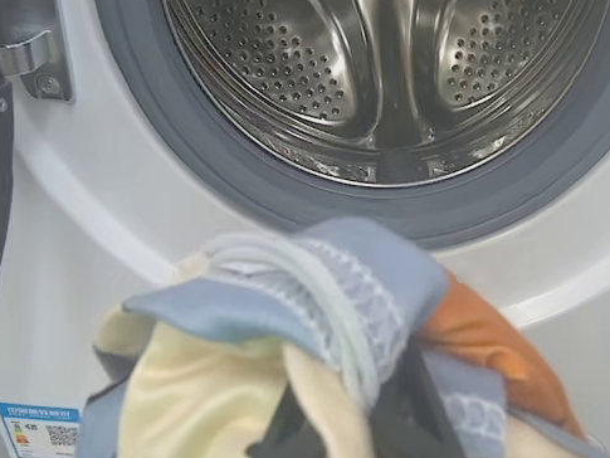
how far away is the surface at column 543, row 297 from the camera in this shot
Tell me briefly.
42.6 cm.

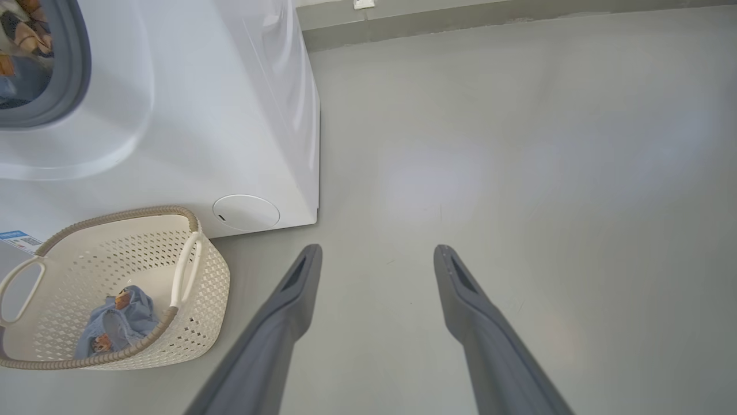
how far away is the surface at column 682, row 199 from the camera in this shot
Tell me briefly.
46.7 cm.

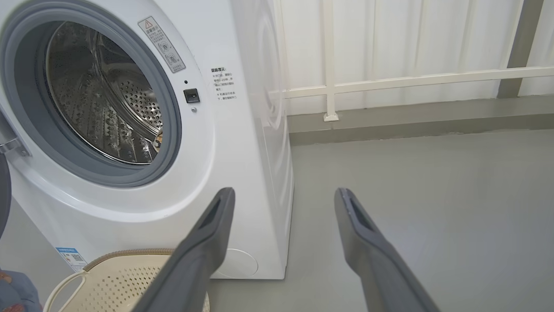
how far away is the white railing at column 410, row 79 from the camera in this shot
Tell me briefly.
107.0 cm.

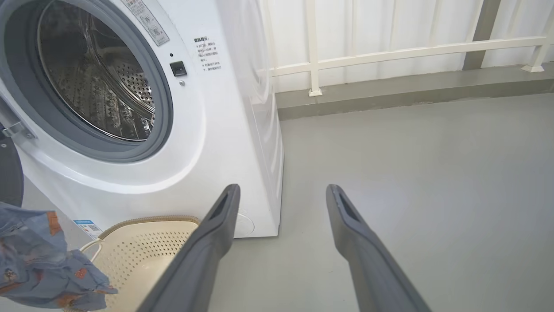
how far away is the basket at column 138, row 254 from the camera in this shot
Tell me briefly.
56.7 cm.

